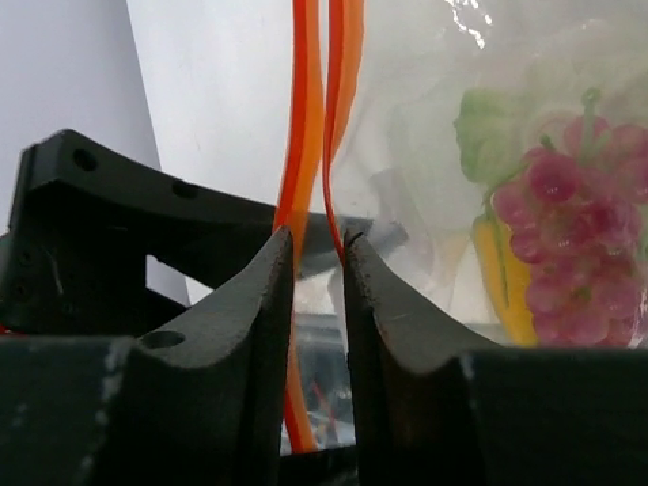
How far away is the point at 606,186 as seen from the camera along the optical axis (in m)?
0.251

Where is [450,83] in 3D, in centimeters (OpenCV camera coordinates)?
(8.6, -10.9, 35.8)

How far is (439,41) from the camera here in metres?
0.358

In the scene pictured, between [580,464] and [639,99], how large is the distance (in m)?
0.298

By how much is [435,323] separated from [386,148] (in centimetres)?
32.1

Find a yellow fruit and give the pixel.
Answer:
(496, 269)

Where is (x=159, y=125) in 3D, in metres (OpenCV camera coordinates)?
(-0.240, -0.171, 0.764)

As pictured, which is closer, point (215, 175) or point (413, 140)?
point (413, 140)

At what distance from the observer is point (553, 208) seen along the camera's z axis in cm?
25.6

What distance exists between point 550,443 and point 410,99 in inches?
14.49

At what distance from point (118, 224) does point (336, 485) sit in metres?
0.111

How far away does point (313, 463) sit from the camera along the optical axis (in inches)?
6.04

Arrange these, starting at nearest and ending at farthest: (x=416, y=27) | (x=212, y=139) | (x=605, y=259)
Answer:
1. (x=605, y=259)
2. (x=416, y=27)
3. (x=212, y=139)

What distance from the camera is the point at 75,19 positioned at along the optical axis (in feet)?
2.634

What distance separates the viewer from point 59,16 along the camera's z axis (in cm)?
78.9

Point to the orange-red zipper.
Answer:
(310, 92)

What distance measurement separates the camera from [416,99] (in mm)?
380

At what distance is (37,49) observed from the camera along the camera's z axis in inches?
30.10

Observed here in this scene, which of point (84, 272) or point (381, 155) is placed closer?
point (84, 272)
